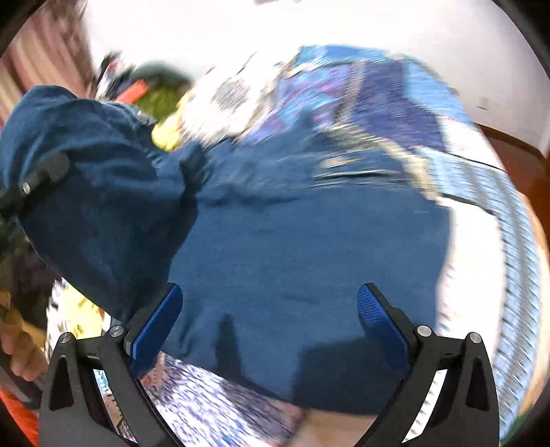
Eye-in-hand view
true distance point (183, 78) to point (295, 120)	1416mm
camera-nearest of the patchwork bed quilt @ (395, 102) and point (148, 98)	the patchwork bed quilt @ (395, 102)
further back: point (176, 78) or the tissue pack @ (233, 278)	not in the image
